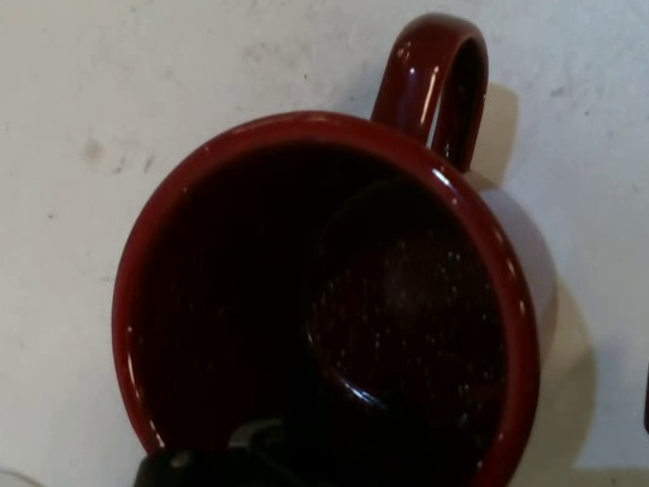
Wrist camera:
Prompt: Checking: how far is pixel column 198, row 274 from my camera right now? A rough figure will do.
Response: 19 centimetres.

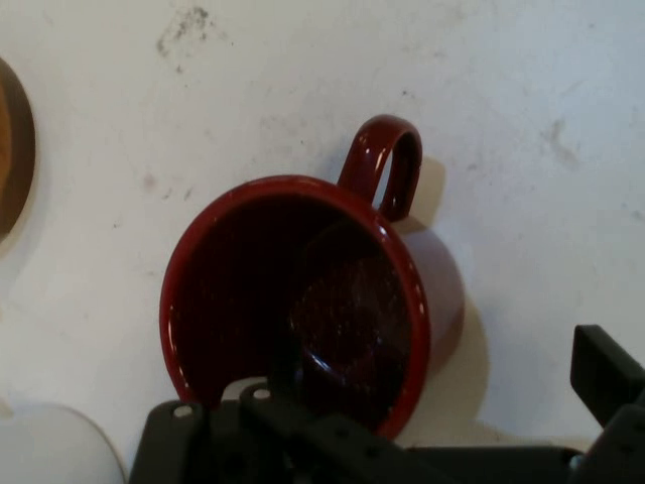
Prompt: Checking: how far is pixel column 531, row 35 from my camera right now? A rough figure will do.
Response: 25 centimetres.

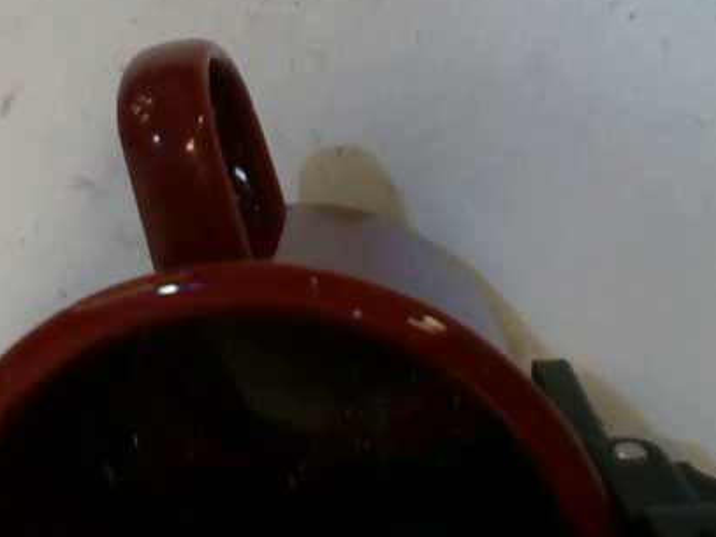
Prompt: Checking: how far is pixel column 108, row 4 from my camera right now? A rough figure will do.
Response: 25 centimetres.

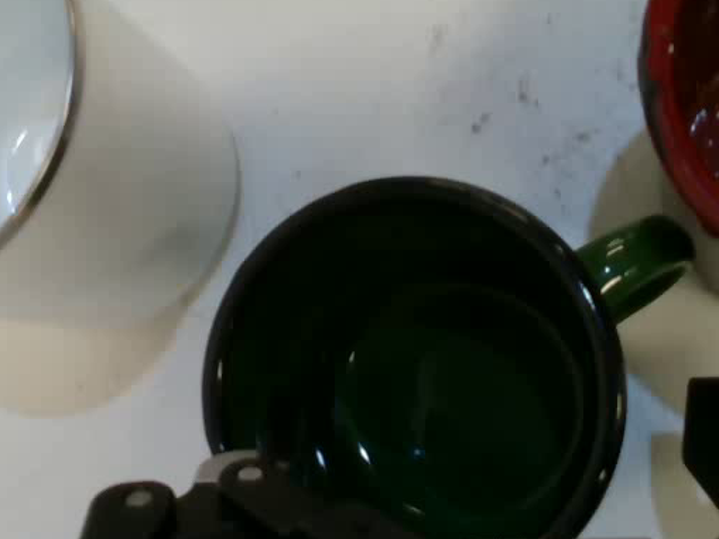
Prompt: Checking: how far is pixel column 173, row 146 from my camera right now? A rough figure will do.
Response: 24 centimetres.

